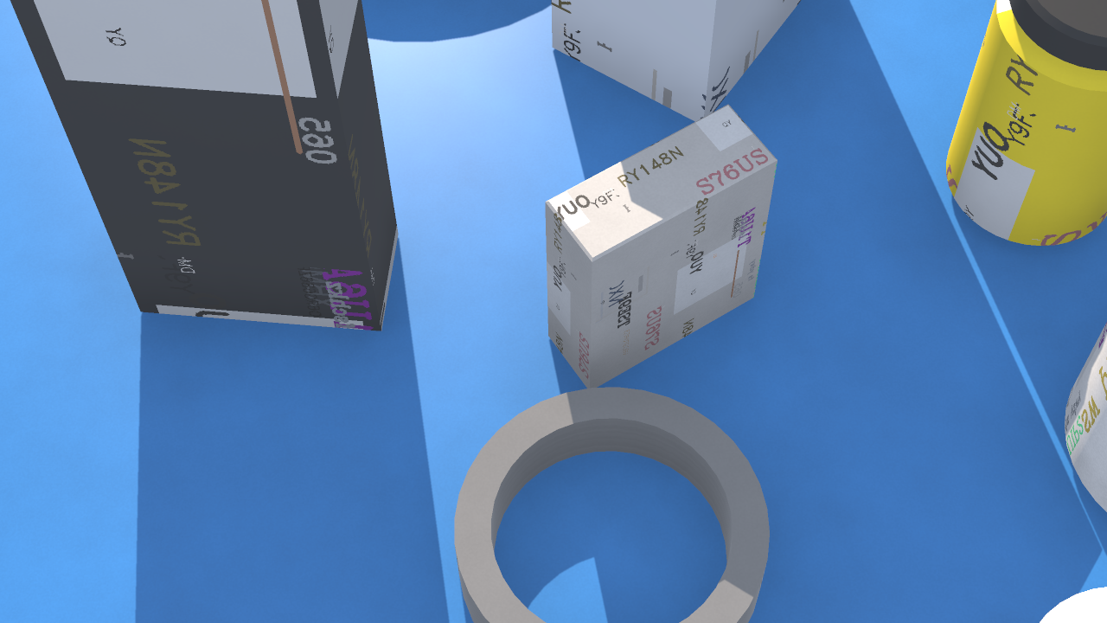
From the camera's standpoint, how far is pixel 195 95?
49.7 centimetres

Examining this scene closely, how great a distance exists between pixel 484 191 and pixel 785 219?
111 millimetres

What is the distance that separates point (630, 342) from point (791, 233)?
0.085 m

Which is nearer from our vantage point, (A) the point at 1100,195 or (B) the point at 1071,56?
(B) the point at 1071,56

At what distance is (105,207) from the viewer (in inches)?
21.78

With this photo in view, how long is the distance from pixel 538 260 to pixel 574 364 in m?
0.048

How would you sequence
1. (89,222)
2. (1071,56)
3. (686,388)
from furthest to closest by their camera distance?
(89,222) → (686,388) → (1071,56)

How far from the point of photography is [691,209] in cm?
53.2

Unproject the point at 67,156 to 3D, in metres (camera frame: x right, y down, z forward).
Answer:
(-0.183, -0.058, 0.646)

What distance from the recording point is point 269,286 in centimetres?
58.6

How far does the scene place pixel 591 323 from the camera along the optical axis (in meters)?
0.552

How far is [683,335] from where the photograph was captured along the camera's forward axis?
1.970 feet

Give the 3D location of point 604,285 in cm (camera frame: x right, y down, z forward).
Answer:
(1.6, -0.8, 53.7)

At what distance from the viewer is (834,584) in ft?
1.822

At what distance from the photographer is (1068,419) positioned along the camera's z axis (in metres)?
0.572

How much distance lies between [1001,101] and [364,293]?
22.2cm

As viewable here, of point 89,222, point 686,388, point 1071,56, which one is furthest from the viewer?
point 89,222

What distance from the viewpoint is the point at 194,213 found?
0.551 m

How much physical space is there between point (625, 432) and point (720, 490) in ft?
0.126

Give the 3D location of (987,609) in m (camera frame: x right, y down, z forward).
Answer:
(0.139, 0.095, 0.550)

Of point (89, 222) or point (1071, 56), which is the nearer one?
point (1071, 56)

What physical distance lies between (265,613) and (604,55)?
0.807ft
